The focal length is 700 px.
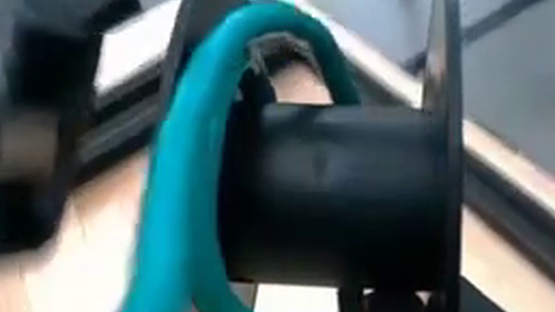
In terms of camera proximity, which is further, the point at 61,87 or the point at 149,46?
the point at 149,46

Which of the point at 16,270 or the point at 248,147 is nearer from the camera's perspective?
the point at 248,147

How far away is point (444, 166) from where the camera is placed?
0.327 feet

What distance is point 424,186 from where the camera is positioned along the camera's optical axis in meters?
0.103

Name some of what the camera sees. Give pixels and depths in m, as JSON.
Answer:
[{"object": "black spool", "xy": [345, 179], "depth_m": 0.106}]

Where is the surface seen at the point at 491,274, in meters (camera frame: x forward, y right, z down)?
(0.328, 0.105, 0.058)

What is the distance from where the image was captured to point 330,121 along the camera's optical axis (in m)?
0.113

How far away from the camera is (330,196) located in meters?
0.106

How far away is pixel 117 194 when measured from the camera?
0.487 metres

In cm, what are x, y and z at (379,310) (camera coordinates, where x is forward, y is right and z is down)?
(8.6, 1.3, 2.0)

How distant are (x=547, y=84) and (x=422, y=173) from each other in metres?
1.594

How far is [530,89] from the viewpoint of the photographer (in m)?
1.577

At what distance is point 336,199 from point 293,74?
1.341 feet

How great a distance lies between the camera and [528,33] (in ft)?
5.700

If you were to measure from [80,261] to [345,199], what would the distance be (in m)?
0.371

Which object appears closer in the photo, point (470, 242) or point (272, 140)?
point (272, 140)

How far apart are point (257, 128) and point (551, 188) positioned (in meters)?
0.271

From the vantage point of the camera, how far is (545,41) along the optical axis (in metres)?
1.690
